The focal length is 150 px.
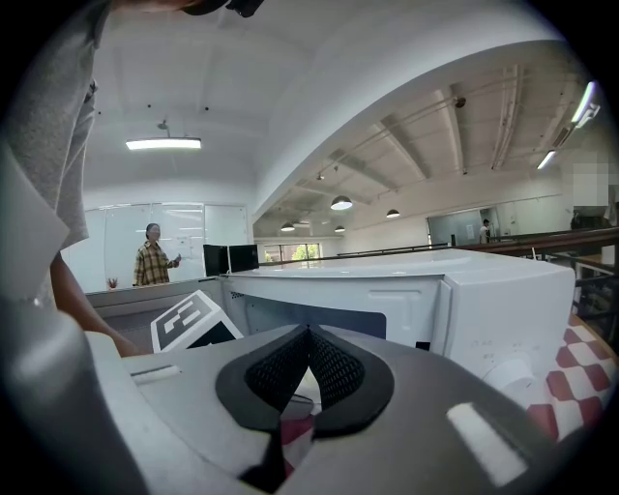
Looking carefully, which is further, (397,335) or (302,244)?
(302,244)

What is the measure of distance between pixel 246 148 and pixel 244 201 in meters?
1.244

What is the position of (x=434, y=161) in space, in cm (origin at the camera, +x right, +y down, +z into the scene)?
(370.4, -259.3, 320.0)

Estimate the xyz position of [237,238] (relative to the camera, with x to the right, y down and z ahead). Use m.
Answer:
(-1.651, -0.232, 3.091)

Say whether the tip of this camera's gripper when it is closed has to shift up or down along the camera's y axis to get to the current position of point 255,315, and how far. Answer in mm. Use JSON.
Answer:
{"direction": "down", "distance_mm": 115}

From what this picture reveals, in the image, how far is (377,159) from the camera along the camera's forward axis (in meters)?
3.379

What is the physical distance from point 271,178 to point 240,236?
59.44 inches

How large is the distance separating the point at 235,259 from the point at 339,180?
3710 mm

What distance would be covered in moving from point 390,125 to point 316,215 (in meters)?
3.476

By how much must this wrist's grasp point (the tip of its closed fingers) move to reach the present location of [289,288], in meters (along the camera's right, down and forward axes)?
(-0.018, -0.006, 0.061)

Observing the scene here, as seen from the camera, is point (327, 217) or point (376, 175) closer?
point (376, 175)

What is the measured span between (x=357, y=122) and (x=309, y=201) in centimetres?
409.0

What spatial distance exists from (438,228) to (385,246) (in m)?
1.824

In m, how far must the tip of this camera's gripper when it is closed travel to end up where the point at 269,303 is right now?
0.297

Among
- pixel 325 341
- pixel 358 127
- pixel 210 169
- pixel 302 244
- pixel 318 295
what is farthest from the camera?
pixel 302 244

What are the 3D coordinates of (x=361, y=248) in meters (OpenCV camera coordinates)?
(1.768, 0.013, 4.955)

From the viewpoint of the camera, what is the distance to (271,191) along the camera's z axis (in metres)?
2.404

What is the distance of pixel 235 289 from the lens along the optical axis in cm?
24.6

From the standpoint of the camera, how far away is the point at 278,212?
16.283 feet

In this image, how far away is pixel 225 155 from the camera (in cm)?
284.6

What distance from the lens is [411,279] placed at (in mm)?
99

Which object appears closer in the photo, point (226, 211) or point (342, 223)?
point (226, 211)

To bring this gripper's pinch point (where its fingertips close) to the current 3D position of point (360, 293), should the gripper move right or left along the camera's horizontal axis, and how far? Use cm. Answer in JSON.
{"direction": "right", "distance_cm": 5.1}

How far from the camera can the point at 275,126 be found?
2.190 m

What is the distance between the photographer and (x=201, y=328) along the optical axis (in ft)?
0.289

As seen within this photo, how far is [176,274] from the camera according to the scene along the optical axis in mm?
2311

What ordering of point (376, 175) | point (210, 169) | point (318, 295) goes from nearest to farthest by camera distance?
1. point (318, 295)
2. point (210, 169)
3. point (376, 175)
